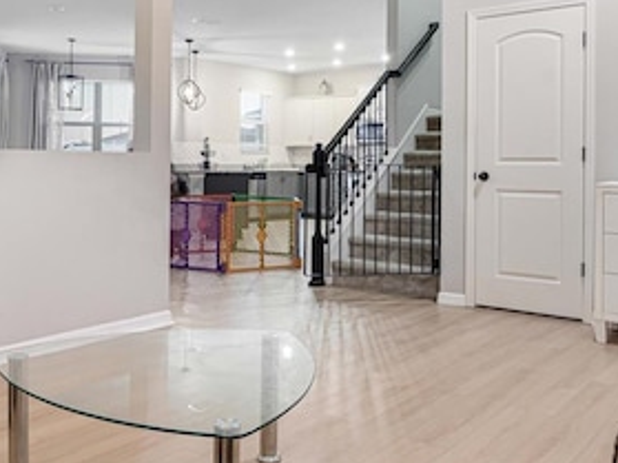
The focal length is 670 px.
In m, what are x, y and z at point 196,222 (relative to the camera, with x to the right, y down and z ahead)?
(-1.19, -0.10, 6.90)

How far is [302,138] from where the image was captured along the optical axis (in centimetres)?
1278

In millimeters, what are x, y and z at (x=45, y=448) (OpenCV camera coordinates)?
(-910, 740, 2273)

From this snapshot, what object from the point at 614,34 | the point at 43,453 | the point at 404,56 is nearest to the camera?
the point at 43,453

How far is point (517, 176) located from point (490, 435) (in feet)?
8.25

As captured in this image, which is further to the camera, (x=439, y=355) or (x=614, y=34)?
(x=614, y=34)

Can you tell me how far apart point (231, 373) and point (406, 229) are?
4.19 meters

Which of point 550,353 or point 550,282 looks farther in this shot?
point 550,282

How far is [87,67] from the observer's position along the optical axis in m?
11.1

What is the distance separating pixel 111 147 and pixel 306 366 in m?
9.94

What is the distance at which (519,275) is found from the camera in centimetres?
473

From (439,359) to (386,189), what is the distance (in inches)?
125

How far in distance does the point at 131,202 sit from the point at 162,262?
1.45ft

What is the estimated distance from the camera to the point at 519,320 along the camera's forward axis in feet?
14.9

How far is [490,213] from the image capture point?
481cm

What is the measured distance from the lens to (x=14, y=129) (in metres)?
10.7

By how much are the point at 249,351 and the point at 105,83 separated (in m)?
9.93

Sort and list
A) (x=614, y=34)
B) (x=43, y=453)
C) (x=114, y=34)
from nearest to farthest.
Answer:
1. (x=43, y=453)
2. (x=614, y=34)
3. (x=114, y=34)

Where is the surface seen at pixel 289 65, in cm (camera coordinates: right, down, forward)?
(-39, -305, 1204)

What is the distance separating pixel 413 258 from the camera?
5.88m

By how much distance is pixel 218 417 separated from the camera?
5.26 feet

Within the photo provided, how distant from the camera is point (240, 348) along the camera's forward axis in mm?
2329

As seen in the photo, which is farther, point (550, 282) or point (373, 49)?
point (373, 49)
